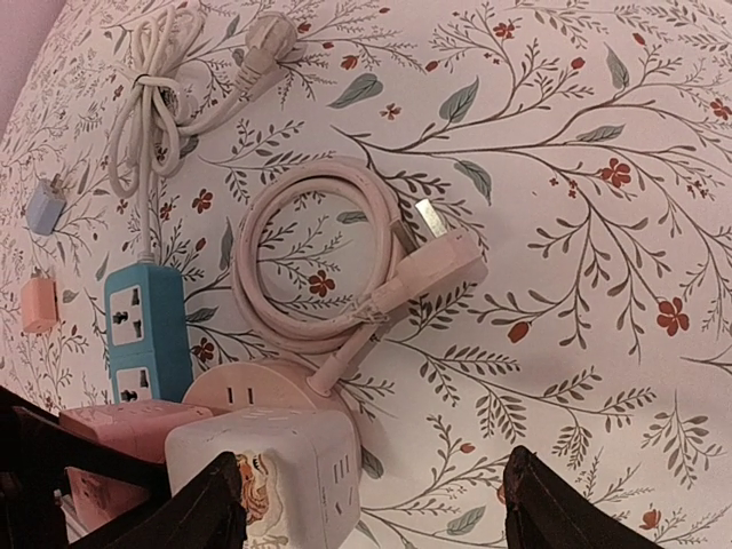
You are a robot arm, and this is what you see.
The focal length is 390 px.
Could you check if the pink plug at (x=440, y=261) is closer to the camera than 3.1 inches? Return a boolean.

False

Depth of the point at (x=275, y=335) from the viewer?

The distance from the camera to the point at (x=275, y=335) is 8.1 inches.

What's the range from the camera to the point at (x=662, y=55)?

The point at (x=662, y=55) appears at a camera distance of 6.2 inches.

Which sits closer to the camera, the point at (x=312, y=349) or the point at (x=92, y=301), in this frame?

Between the point at (x=312, y=349) and the point at (x=92, y=301), the one that comes first in depth is the point at (x=312, y=349).

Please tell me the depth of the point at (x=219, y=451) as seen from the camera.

The point at (x=219, y=451) is at a depth of 4.3 inches.

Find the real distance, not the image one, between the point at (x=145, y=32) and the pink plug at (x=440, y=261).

From the point at (x=145, y=32) to the pink plug at (x=440, y=261) it is 12.5 inches.

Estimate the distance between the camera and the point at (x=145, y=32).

The z-distance from the camera to the point at (x=145, y=32) is 10.1 inches.

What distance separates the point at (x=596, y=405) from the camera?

The range from the camera to the point at (x=596, y=405) is 6.0 inches.

